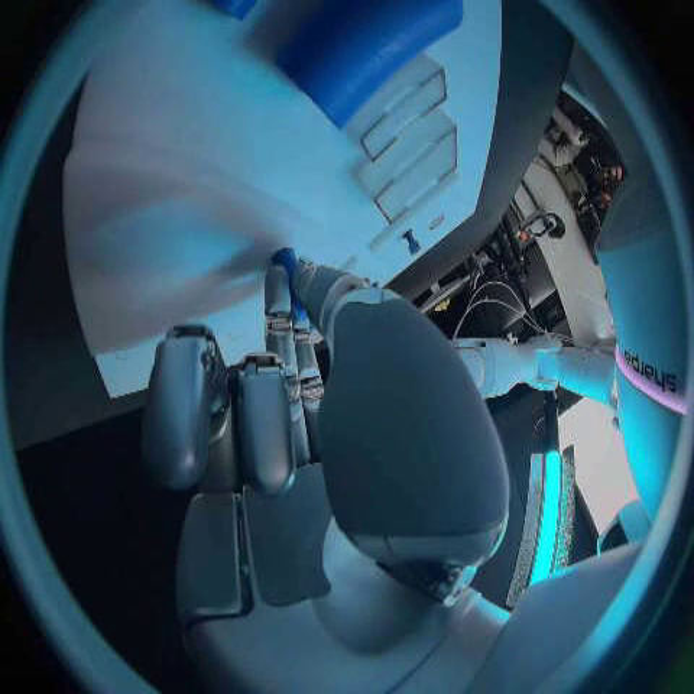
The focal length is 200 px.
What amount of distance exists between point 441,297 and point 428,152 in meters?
1.66

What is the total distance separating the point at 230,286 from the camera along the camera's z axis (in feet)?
0.44

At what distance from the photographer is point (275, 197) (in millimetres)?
97

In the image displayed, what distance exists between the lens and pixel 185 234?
7.9 centimetres

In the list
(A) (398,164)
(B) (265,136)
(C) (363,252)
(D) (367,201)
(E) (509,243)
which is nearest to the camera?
(B) (265,136)

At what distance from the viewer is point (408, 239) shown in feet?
0.66

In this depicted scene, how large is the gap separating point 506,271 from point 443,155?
0.66 meters

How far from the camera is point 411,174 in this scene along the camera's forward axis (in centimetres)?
10.6

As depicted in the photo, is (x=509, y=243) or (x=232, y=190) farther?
(x=509, y=243)

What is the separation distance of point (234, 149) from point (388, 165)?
0.09 meters

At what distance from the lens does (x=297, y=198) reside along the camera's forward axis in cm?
10.5

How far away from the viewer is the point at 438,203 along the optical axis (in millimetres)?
180

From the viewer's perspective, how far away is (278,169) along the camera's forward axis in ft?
0.27

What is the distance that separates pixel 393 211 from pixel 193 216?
5.19 inches

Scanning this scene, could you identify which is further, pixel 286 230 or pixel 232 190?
pixel 286 230

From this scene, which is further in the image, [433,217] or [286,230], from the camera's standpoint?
[433,217]

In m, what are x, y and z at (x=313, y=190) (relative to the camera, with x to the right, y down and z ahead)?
(-0.018, -0.078, 0.106)

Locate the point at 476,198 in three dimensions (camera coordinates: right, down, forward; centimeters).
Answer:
(19.9, -17.6, 21.6)

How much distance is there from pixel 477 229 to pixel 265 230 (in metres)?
0.46

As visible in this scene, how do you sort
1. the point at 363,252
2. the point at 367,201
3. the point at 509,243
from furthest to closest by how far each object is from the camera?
the point at 509,243 > the point at 363,252 > the point at 367,201

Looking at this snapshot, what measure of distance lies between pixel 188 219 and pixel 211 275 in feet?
0.14

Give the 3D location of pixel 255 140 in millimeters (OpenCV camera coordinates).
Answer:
(-39, -75, 64)

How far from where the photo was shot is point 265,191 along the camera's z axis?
0.295 ft
